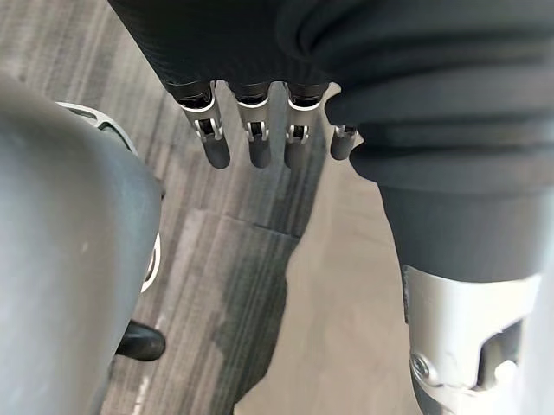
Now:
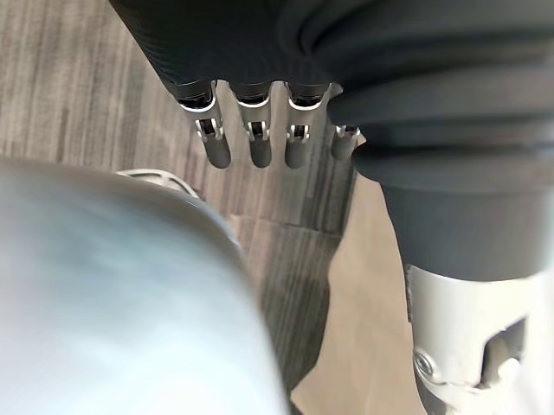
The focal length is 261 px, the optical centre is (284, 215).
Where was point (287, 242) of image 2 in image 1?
[253, 243]
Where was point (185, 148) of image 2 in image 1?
[152, 133]
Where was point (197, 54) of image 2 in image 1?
on the gripper
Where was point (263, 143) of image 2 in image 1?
on the gripper
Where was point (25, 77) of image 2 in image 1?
out of view
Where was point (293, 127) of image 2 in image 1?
on the gripper
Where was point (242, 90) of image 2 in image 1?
on the gripper
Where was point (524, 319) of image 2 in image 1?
on the gripper
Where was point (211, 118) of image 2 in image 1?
on the gripper
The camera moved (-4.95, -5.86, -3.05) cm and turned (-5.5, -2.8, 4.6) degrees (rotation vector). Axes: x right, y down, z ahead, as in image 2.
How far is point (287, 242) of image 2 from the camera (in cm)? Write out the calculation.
Same point in image 1: (253, 243)
Lens distortion: small
Corrected for the turn = (253, 243) rotated by (5.5, 2.8, -4.6) degrees = (267, 220)
Shift in y = 220 - 242 = -22 px
Pixels from centre = 220 - 215 = 5 px
Depth = (focal length × move down - pixels from centre × move ahead) / shift = (261 × (-5.86) - 5 × (-3.05)) / (-22) = (-1529.46 - (-15.25)) / (-22) = -1514.21 / (-22) = 68.8 cm
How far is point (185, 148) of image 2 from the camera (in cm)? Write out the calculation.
Same point in image 1: (152, 133)
Lens distortion: small
Corrected for the turn = (152, 133) rotated by (5.5, 2.8, -4.6) degrees = (156, 118)
Shift in y = 118 - 148 = -30 px
Pixels from centre = 118 - 215 = -97 px
Depth = (focal length × move down - pixels from centre × move ahead) / shift = (261 × (-5.86) - (-97) × (-3.05)) / (-30) = (-1529.46 - 295.85) / (-30) = -1825.31 / (-30) = 60.8 cm
